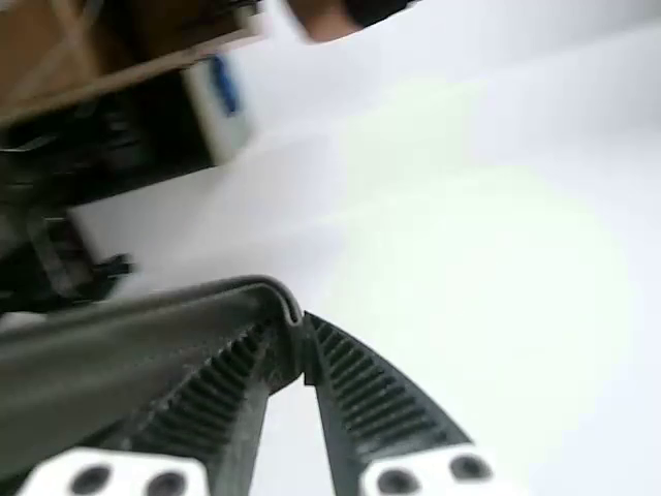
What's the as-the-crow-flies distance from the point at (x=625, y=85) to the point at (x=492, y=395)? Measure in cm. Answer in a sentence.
Between the point at (x=625, y=85) and the point at (x=492, y=395), the distance is 80.7 centimetres.
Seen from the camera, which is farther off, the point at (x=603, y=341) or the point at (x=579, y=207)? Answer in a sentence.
Of the two, the point at (x=603, y=341) and the point at (x=579, y=207), the farther is the point at (x=579, y=207).
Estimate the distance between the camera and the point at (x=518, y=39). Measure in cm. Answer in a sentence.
The image puts the point at (x=518, y=39) at a depth of 114.4 centimetres.
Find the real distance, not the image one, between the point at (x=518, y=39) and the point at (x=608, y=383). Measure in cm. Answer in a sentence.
The 3D distance between the point at (x=518, y=39) and the point at (x=608, y=383) comes to 85.2 centimetres.
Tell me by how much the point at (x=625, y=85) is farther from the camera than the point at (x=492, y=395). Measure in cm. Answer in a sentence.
How much farther the point at (x=625, y=85) is than the point at (x=492, y=395) from the camera: 37.2 centimetres.
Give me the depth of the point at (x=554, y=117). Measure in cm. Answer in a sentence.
Looking through the camera, the point at (x=554, y=117) is about 105.5 centimetres away.
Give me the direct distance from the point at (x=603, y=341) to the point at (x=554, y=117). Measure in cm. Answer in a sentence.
The straight-line distance between the point at (x=603, y=341) and the point at (x=554, y=117) is 57.5 centimetres.
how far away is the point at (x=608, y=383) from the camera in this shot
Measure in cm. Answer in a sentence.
The depth of the point at (x=608, y=383) is 64.0 centimetres.
